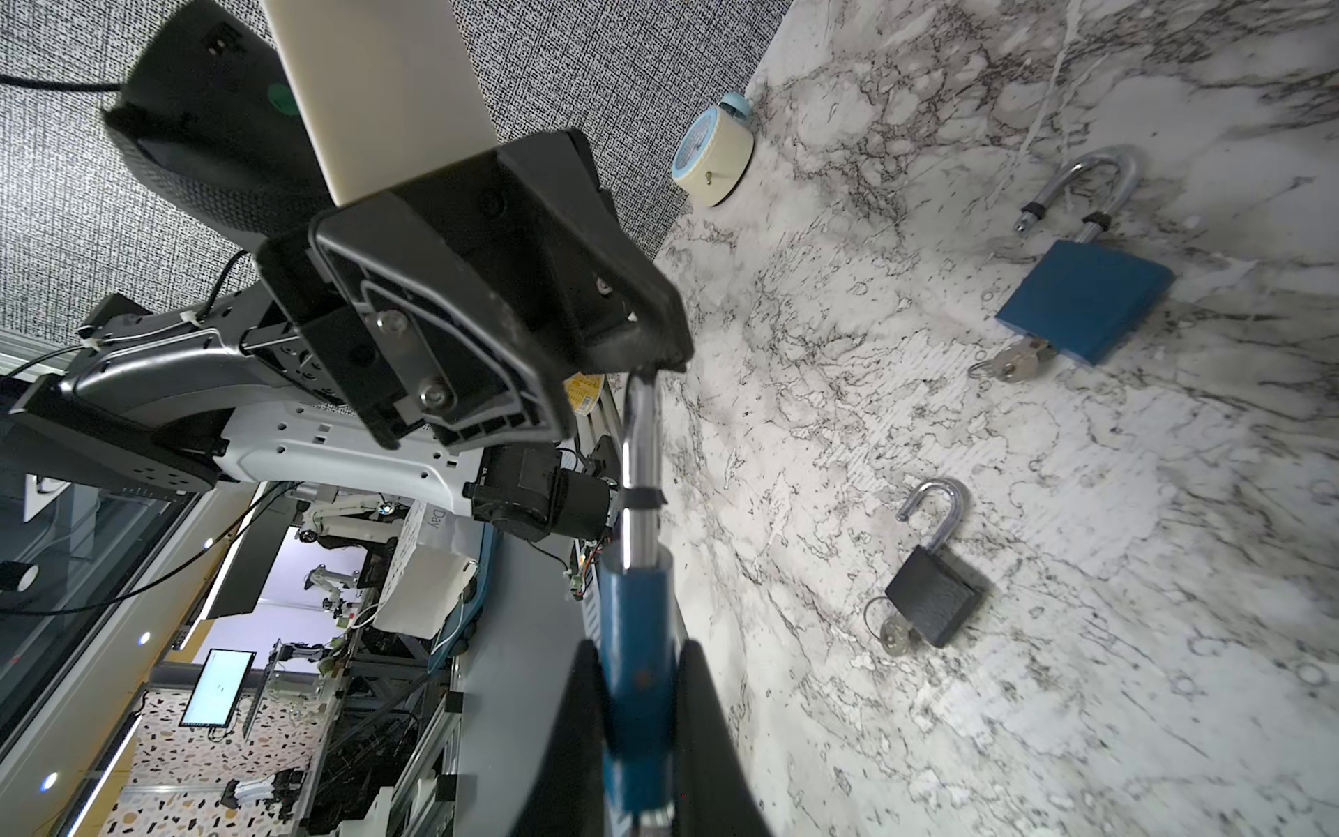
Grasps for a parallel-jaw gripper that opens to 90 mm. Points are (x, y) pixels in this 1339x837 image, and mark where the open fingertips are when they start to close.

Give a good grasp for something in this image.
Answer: [[996, 283], [1243, 278]]

